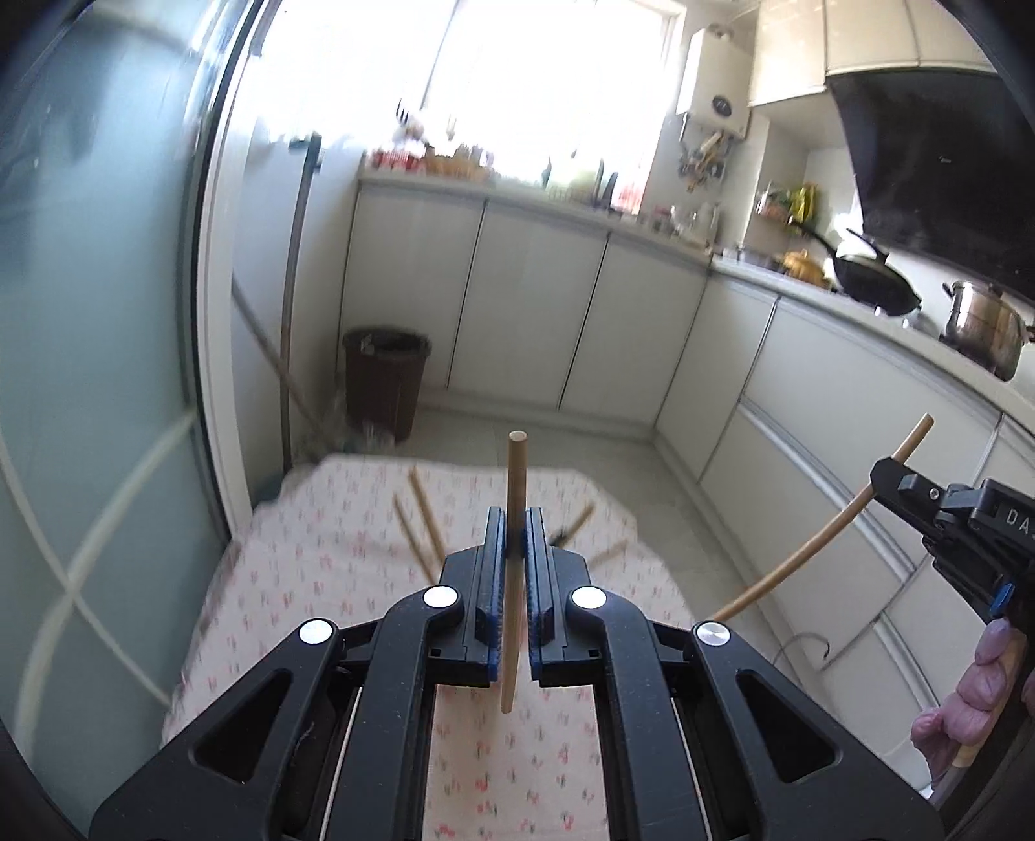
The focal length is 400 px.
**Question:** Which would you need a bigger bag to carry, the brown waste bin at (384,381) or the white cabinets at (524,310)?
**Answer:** The white cabinets

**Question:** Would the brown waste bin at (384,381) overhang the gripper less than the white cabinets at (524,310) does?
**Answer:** Yes

